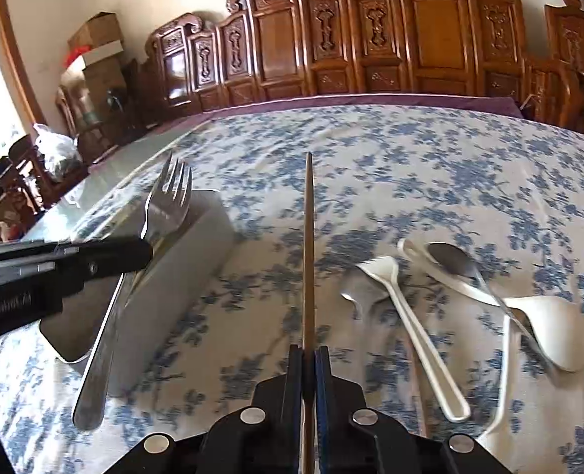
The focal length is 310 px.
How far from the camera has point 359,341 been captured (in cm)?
19.1

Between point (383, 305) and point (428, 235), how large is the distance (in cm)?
8.7

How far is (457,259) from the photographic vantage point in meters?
0.208

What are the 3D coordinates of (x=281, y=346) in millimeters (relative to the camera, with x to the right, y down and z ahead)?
(-8, 75, 204)

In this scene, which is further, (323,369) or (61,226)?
(61,226)

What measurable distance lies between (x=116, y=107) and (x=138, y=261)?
195.3cm

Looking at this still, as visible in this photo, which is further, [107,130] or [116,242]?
[107,130]

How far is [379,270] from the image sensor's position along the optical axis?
21.5 centimetres

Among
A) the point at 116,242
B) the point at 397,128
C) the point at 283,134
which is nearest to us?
the point at 116,242

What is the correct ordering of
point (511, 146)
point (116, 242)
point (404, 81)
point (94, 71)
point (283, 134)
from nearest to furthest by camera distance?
point (116, 242), point (511, 146), point (283, 134), point (404, 81), point (94, 71)

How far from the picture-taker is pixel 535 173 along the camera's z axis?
0.985 feet

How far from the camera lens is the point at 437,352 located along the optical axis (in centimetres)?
16.9

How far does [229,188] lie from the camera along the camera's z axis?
1.366 ft

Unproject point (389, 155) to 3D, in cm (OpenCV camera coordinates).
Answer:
(12.9, -11.3, 39.2)

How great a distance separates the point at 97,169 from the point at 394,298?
1.018 meters

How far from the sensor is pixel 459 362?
0.523 ft

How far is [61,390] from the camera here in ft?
0.684

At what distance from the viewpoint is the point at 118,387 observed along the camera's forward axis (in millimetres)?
189

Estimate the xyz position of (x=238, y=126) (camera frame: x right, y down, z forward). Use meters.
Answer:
(-0.122, -0.253, 0.667)

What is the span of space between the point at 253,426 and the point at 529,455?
6.28 inches

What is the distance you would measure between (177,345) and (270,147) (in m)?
0.371

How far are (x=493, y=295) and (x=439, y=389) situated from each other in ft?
0.264
